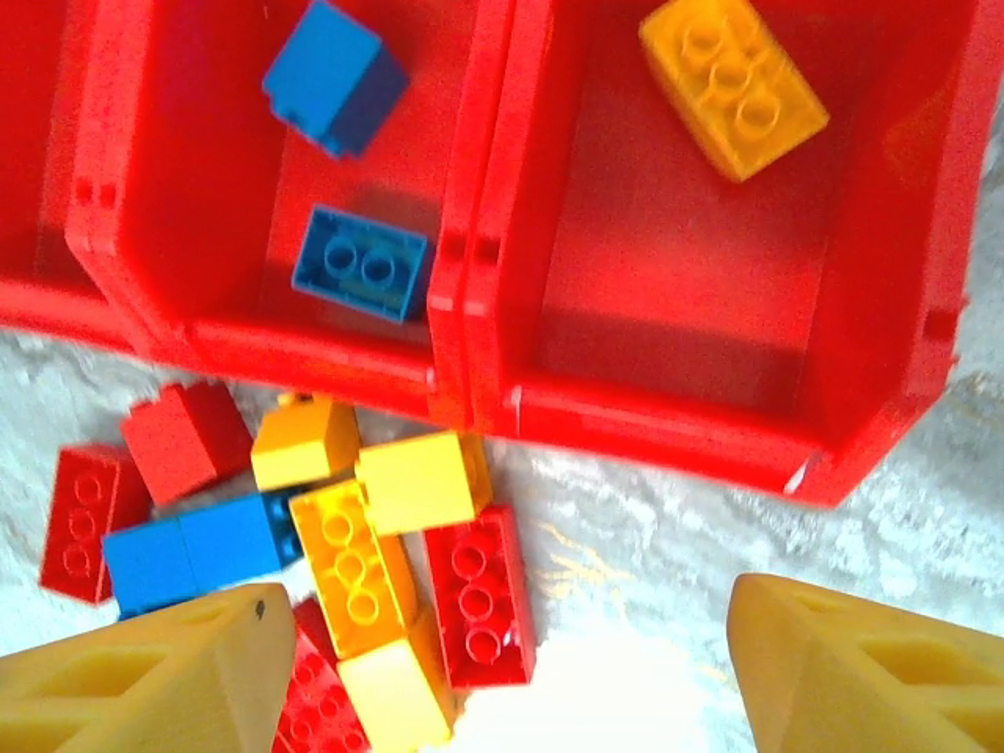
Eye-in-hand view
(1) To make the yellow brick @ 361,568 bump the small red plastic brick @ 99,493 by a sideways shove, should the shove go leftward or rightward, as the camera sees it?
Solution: Leftward
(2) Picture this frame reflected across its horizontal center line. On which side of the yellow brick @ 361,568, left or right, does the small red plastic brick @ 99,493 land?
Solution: Left
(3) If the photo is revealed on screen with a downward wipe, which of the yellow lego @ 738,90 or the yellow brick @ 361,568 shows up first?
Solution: The yellow lego
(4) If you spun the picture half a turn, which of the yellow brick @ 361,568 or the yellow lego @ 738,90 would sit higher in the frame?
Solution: The yellow brick
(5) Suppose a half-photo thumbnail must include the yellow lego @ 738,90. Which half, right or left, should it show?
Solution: Right
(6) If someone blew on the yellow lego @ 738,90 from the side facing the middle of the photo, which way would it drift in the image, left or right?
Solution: Right
